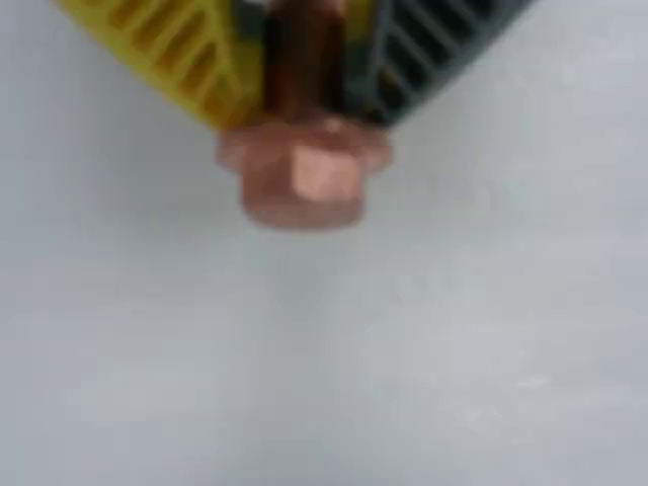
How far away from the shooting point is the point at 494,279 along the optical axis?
167 millimetres

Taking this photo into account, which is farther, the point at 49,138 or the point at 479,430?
the point at 49,138

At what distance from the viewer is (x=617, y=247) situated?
0.17 m

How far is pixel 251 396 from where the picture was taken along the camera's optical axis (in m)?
0.16

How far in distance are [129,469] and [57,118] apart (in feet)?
0.50

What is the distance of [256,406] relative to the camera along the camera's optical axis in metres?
0.16

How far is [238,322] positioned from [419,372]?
0.225ft

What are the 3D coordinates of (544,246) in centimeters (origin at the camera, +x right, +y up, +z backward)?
(8.1, -0.1, -16.9)

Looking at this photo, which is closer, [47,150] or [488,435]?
[488,435]

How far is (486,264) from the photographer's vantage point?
6.67 inches

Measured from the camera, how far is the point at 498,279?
6.57 inches

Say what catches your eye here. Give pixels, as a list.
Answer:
- copper bolt [304, 182]

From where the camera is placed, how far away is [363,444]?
153mm

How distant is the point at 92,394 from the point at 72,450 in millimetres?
20

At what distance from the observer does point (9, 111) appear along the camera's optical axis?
20.7 cm

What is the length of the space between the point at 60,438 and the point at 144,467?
3.5 centimetres

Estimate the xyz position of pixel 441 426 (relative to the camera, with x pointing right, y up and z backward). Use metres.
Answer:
(0.039, -0.061, -0.152)
